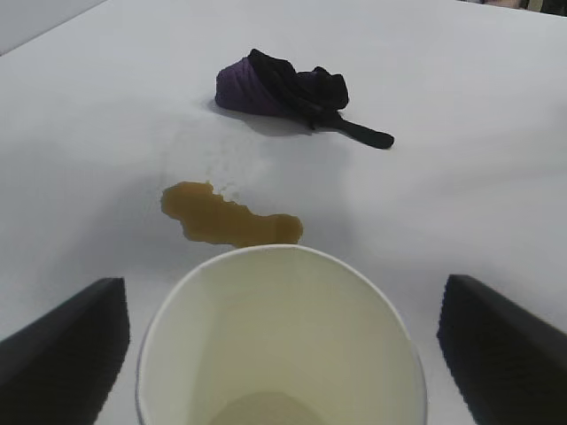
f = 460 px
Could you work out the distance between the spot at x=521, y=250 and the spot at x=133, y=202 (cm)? about 21.4 centimeters
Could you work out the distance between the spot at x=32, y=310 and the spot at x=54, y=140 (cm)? about 14.3 centimeters
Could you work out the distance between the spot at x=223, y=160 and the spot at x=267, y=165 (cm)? about 2.8 centimeters
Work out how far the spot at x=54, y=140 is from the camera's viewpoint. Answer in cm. about 30.2 centimeters
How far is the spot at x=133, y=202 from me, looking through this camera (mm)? about 258 millimeters
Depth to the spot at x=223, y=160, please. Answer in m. about 0.297 meters
